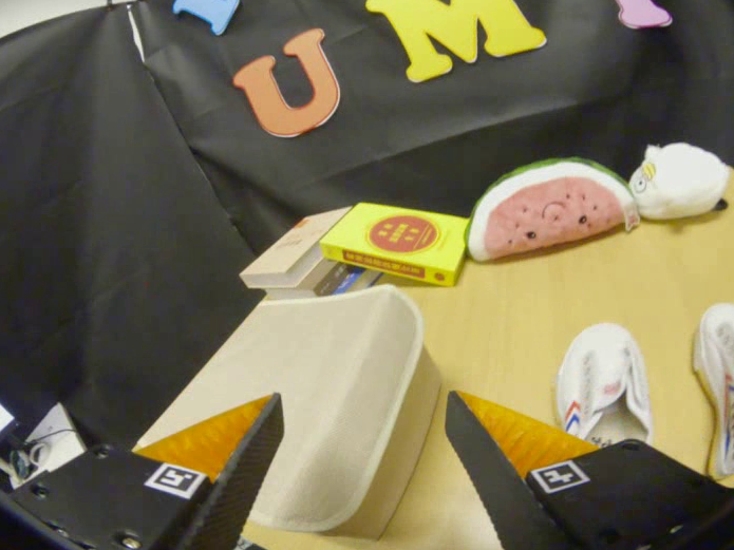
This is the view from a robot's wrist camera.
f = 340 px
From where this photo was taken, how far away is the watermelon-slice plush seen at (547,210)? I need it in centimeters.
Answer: Approx. 49.1 cm
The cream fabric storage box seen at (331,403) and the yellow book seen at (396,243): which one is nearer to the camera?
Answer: The cream fabric storage box
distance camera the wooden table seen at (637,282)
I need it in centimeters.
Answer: Approx. 37.1 cm
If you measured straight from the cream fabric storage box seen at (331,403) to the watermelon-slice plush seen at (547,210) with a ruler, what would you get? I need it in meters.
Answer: Approx. 0.455 m
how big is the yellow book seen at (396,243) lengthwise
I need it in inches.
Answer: Approx. 10.5 in
